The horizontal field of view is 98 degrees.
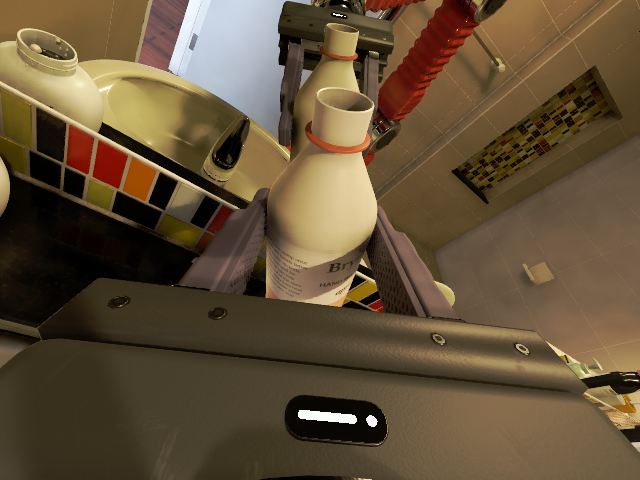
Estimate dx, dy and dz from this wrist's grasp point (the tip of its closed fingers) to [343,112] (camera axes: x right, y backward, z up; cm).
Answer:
(1.1, 9.0, 3.2)

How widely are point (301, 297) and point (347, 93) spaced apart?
125mm

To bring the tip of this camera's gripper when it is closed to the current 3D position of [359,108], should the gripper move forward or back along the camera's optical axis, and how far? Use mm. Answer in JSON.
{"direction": "back", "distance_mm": 70}

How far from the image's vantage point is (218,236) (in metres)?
0.126

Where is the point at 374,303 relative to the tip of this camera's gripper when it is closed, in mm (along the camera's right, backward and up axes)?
(78, -187, -111)

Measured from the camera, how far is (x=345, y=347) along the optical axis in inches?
2.66

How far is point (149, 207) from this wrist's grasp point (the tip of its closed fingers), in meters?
0.185

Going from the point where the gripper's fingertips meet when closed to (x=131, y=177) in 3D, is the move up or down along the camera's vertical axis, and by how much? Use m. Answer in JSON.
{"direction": "up", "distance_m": 0.036}

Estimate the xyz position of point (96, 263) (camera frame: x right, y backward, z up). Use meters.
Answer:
(-0.207, -0.258, -0.022)

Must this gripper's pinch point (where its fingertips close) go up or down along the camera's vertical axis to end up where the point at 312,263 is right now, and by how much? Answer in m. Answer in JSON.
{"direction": "down", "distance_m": 0.035}

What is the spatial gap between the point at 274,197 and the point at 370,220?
0.055 meters

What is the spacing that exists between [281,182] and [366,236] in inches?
2.23

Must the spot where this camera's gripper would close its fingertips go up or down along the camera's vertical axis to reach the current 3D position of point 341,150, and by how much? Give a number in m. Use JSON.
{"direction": "up", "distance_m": 0.020}

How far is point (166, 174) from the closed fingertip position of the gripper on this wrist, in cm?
14.8

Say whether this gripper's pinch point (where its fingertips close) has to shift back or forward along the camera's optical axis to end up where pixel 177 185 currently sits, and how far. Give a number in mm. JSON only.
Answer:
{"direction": "forward", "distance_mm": 51}

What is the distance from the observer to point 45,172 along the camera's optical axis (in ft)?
0.829

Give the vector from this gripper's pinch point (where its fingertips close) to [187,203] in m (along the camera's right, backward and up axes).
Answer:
(-0.129, -0.065, 0.015)

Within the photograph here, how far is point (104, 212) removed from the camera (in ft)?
0.931

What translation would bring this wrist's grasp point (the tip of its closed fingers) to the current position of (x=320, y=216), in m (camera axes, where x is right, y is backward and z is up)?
(0.001, 0.065, -0.009)

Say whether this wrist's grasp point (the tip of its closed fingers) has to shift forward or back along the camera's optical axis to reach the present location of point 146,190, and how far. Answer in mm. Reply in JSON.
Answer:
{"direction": "forward", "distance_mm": 55}
